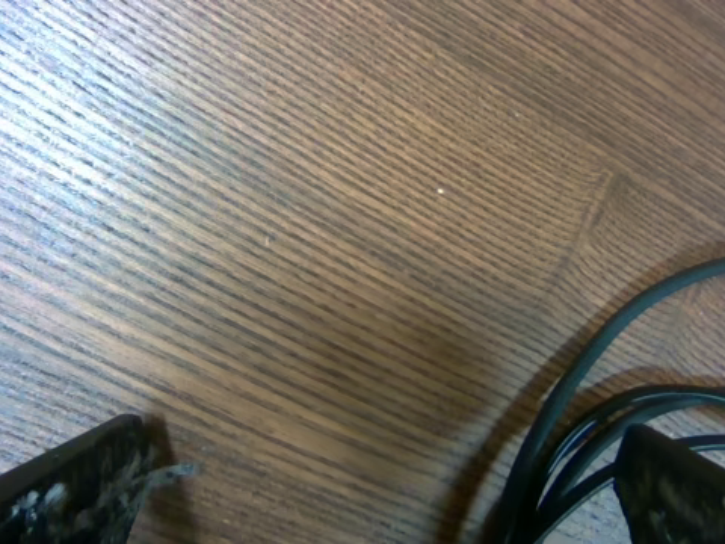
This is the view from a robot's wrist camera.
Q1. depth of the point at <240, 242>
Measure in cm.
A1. 10.7 centimetres

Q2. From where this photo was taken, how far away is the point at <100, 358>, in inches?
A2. 4.0 inches

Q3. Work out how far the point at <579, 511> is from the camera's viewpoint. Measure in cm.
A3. 11.9 centimetres

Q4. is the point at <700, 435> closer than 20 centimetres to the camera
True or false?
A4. true

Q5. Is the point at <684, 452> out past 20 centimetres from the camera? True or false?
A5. false

